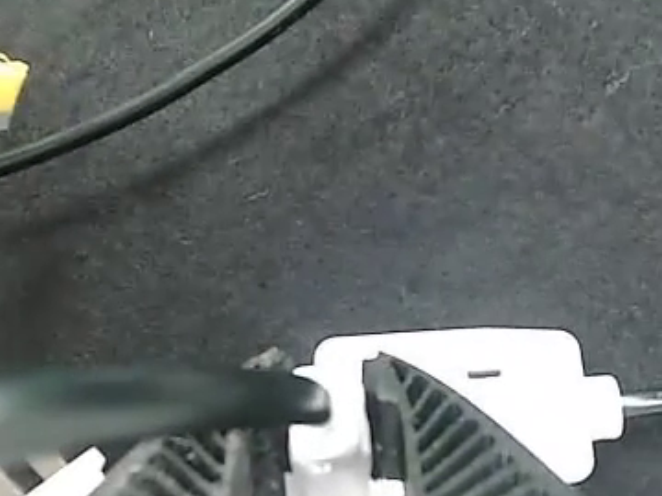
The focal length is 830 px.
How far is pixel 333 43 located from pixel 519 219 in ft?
0.187

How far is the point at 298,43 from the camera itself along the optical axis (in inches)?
7.35

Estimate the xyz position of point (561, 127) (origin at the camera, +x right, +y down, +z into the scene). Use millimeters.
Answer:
(49, -26, 177)

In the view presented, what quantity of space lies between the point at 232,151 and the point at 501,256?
0.061 metres

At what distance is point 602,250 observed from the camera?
16.9 centimetres

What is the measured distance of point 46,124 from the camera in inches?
7.32

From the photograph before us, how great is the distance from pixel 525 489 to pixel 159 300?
9.7 cm

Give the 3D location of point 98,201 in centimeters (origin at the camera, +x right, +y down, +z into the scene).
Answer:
(-4.9, -1.0, 18.0)

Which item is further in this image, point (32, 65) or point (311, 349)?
point (32, 65)

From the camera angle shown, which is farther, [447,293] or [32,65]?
[32,65]

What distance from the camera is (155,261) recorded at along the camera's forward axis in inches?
6.90

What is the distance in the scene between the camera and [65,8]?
0.635ft

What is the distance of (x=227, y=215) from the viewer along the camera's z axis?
17.7 cm

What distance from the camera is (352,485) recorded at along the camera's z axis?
0.121 metres

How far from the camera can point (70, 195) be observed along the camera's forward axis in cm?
18.1

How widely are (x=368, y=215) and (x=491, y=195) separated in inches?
1.03

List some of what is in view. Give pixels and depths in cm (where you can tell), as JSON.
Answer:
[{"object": "white plug", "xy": [328, 484], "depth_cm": 12.1}, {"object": "black wire", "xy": [50, 412]}, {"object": "white block", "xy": [471, 394]}, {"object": "bench", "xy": [637, 116], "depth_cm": 17.6}]
